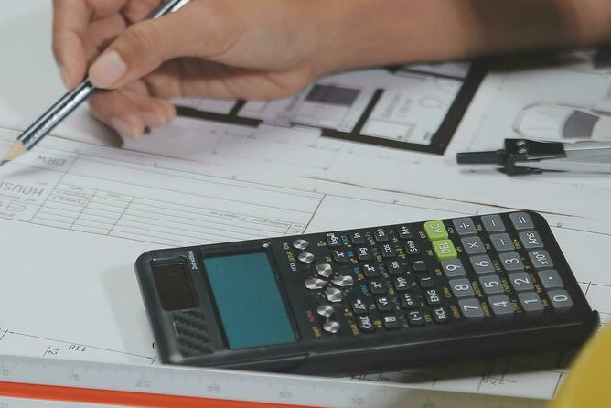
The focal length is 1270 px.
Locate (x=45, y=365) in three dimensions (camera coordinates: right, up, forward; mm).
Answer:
(-113, -70, 556)

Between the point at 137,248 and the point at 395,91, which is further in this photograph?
the point at 395,91

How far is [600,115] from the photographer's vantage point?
77 cm

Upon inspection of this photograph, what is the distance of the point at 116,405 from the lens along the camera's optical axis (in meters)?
0.55

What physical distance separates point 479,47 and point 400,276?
26 centimetres

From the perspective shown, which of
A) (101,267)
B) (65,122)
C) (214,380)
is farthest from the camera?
(65,122)

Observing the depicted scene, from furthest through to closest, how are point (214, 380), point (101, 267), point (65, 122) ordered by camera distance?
1. point (65, 122)
2. point (101, 267)
3. point (214, 380)

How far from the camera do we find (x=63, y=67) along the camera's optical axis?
739 millimetres

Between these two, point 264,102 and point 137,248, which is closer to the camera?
point 137,248

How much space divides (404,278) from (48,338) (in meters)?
0.17

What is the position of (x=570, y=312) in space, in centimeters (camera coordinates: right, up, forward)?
(12, -5, 58)

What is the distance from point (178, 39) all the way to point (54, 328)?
20 centimetres

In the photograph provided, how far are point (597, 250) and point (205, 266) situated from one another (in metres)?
0.20

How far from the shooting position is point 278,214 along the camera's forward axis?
26.9 inches

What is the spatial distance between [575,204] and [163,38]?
25 cm

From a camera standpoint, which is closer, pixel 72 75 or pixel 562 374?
pixel 562 374

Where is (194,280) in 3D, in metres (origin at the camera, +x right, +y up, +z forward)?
(-0.05, -0.04, 0.60)

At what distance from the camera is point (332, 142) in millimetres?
751

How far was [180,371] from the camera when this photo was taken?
0.55 meters

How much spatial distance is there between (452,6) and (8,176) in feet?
0.97

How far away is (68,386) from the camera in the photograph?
553 millimetres

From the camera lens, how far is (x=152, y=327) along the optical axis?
583 mm

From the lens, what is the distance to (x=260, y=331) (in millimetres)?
570
